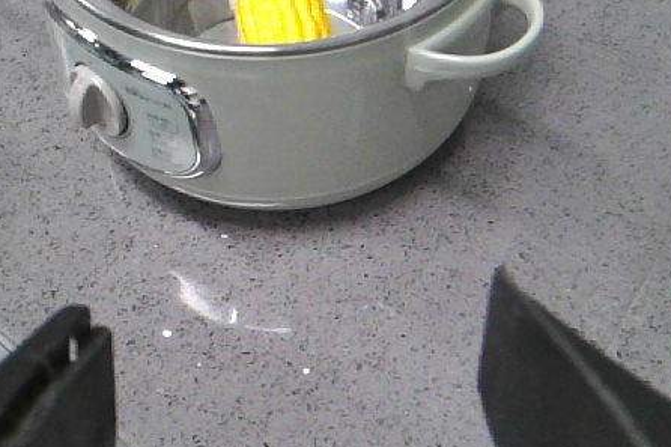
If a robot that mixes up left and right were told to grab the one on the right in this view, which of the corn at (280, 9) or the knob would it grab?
the knob
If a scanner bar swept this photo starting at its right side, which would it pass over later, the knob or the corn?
the knob
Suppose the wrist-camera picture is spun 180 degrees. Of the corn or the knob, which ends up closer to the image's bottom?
the corn
